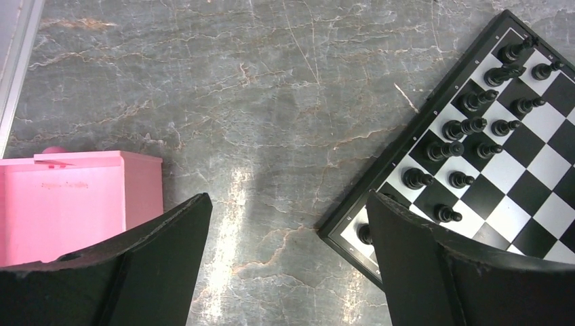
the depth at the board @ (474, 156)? 27 centimeters
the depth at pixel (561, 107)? 27 centimeters
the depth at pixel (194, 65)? 28 centimeters
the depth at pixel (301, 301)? 28 centimeters
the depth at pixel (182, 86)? 28 centimeters
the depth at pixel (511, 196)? 27 centimeters
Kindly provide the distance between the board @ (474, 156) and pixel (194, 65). 28 centimeters
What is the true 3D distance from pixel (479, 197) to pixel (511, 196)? 3 centimeters
